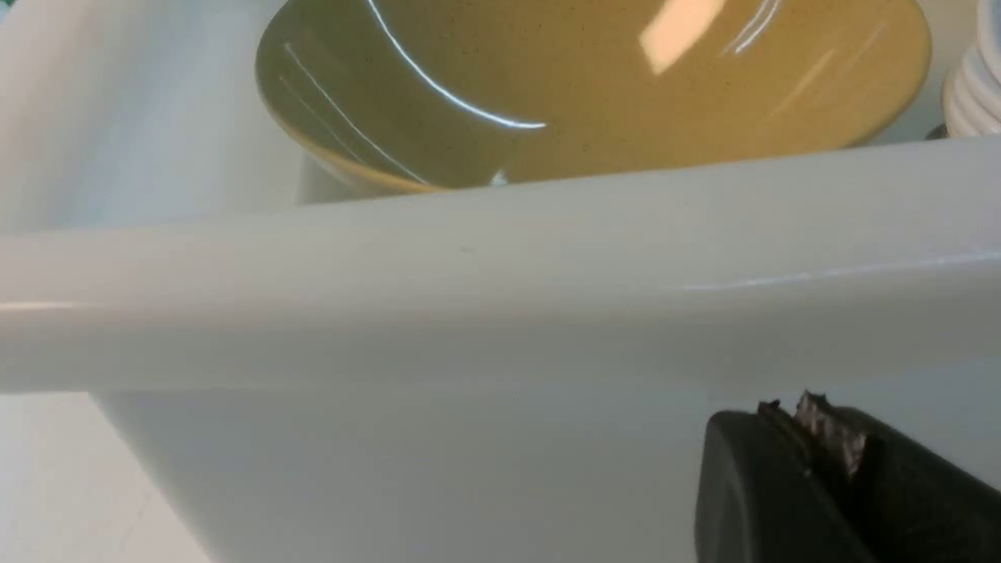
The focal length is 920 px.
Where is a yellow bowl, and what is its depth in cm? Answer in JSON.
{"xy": [564, 42], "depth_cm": 39.9}
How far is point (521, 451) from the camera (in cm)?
17.5
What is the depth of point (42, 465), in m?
0.29
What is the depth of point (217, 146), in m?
0.28
